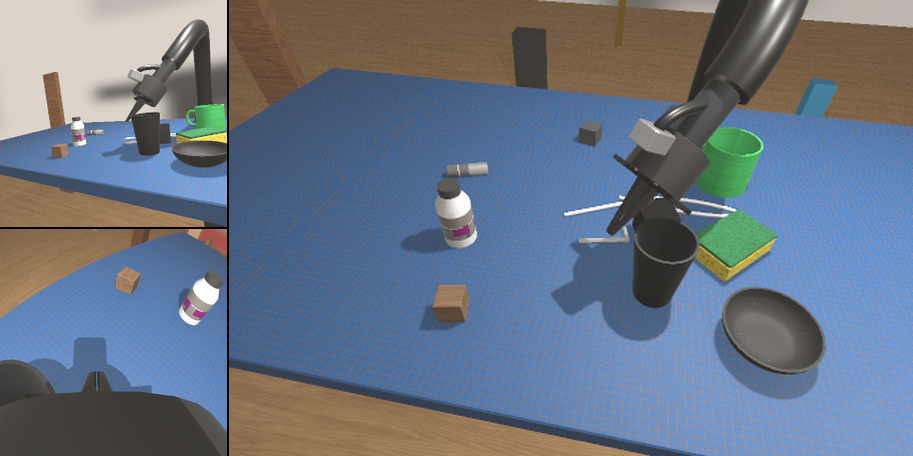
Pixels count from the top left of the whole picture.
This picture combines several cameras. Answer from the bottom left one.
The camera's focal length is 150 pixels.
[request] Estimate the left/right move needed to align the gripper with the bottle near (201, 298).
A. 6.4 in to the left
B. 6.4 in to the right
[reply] B.
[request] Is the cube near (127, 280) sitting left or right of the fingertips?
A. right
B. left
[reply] A.
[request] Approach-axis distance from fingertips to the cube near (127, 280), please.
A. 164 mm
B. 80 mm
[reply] A.
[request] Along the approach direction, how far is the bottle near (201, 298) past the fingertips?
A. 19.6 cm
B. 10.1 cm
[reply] B.
